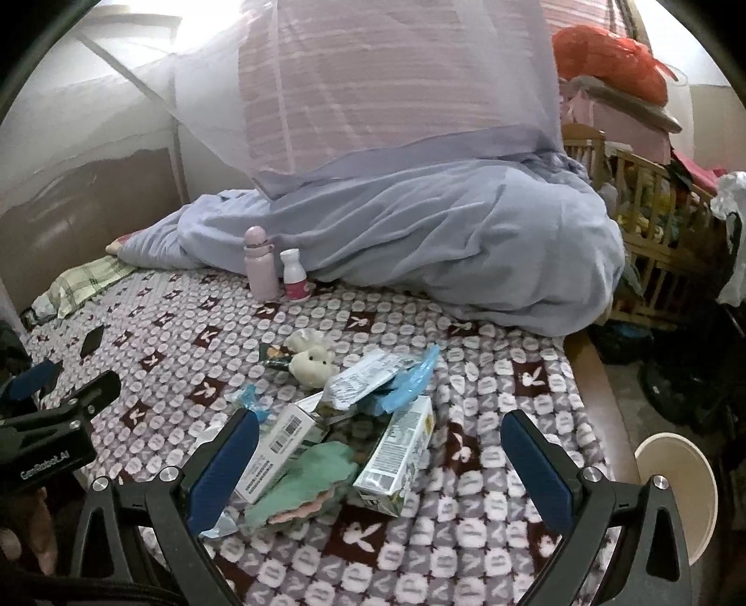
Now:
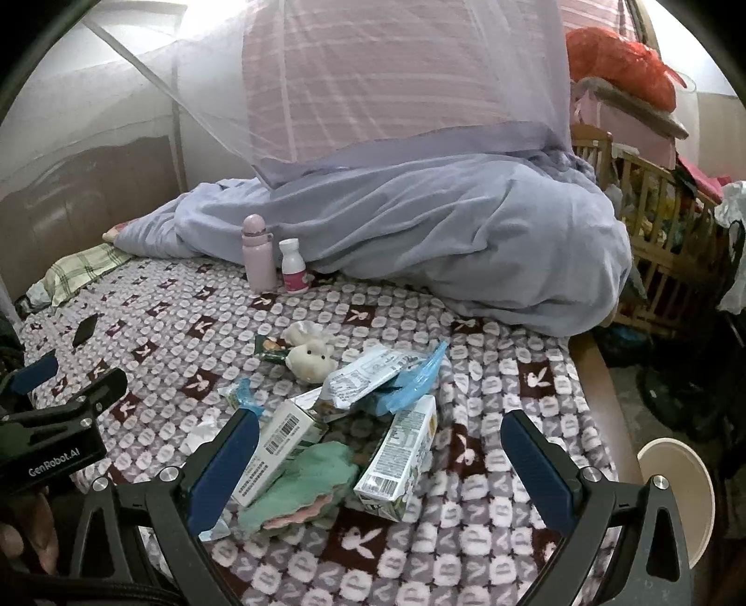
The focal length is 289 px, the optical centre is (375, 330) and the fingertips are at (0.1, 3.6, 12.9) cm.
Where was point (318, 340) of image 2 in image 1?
[319, 346]
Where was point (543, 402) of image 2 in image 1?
[538, 400]
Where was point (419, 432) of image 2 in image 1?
[415, 431]
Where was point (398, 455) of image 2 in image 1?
[395, 452]
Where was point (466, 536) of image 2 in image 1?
[462, 529]
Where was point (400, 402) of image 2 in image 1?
[395, 402]
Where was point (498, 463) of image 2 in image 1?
[493, 459]
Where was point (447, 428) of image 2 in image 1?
[443, 427]
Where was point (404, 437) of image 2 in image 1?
[400, 436]
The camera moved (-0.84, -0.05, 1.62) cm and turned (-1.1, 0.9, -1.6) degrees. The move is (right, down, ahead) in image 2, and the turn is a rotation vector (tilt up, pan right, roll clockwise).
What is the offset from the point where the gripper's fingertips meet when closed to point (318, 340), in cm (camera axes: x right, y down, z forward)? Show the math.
In image 1: (319, 346)
Lens distortion: small
Corrected for the turn = (319, 346) rotated by (1.1, -0.9, 1.6) degrees = (314, 339)
Disparity in x = 314 - 318 = -4 px, too small to triangulate
Depth by eye ≈ 36.2 cm
Right of the camera ≈ -7.3 cm
Down from the camera ≈ 1.3 cm
From the fingertips = (right, down, depth) - fingertips = (-7.3, 1.3, 36.2) - (0.1, 3.6, 12.9) = (-7.4, -2.3, 23.3) cm
If I closed now, would that point be between the fingertips? no
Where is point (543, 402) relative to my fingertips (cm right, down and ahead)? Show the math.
In image 1: (538, 400)
Lens distortion: too large to triangulate
Depth by eye ≈ 29.4 cm
Right of the camera ≈ 20.0 cm
Down from the camera ≈ 8.6 cm
From the fingertips = (right, down, depth) - fingertips = (20.0, 8.6, 29.4) - (0.1, 3.6, 12.9) = (19.9, 5.0, 16.5) cm
If I closed now, would that point be between the fingertips? no
